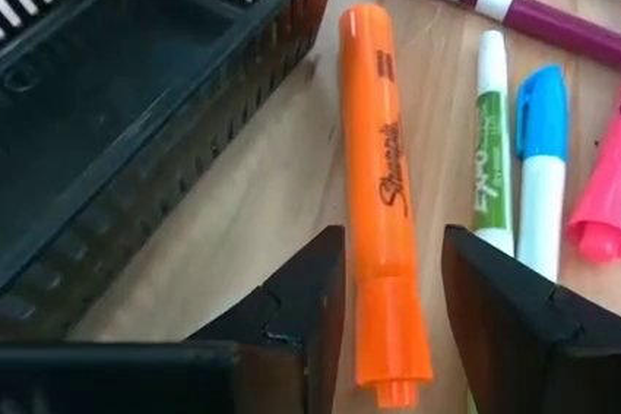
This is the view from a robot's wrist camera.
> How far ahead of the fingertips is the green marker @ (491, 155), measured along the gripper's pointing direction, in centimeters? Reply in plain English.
The green marker @ (491, 155) lies ahead of the gripper tips, along the gripper axis, by 3.9 cm.
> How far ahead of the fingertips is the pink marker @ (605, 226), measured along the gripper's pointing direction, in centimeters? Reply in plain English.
The pink marker @ (605, 226) lies ahead of the gripper tips, along the gripper axis, by 2.0 cm.
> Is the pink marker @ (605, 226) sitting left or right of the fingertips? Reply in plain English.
To reach the pink marker @ (605, 226), the hand has to go right.
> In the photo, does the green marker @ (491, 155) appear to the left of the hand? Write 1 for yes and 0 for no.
0
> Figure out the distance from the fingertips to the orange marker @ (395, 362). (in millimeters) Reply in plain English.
The orange marker @ (395, 362) lies roughly 25 mm from the fingertips.
